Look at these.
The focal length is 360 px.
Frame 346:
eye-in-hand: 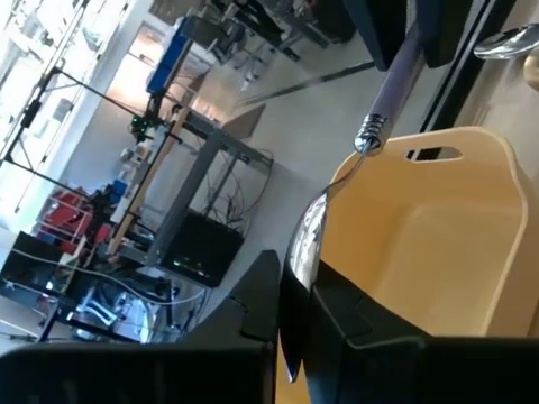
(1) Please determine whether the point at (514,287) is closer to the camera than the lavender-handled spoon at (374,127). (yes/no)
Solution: no
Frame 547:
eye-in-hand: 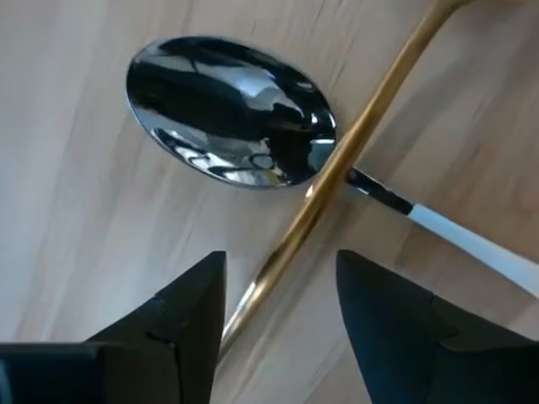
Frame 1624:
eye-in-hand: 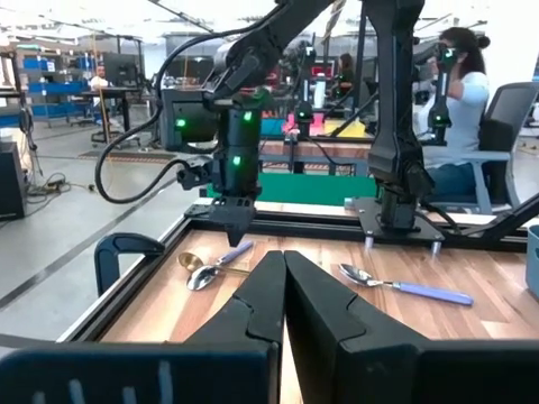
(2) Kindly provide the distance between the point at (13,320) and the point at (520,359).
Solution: around 7ft
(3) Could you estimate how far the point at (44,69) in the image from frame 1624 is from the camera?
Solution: around 15ft
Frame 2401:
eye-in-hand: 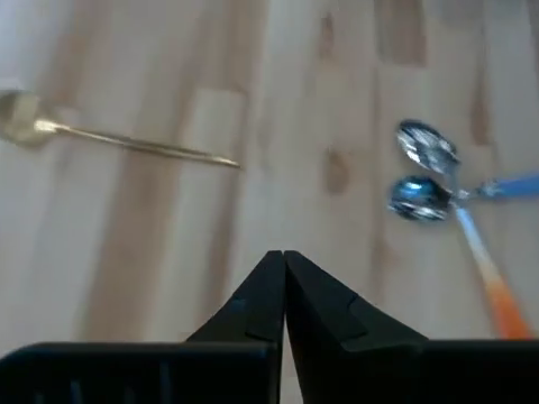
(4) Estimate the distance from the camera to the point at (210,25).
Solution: around 1ft
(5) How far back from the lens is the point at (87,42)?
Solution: around 1ft
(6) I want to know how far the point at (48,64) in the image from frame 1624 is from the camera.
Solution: around 15ft
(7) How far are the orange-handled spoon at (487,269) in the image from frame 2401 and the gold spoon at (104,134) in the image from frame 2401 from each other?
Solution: around 1ft
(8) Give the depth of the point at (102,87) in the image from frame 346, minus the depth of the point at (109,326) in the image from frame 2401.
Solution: 10ft
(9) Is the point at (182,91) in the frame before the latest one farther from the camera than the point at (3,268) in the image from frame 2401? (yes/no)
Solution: yes
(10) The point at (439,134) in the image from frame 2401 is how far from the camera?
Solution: around 1ft
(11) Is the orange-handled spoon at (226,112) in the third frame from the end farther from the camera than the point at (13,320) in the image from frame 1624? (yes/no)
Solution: no
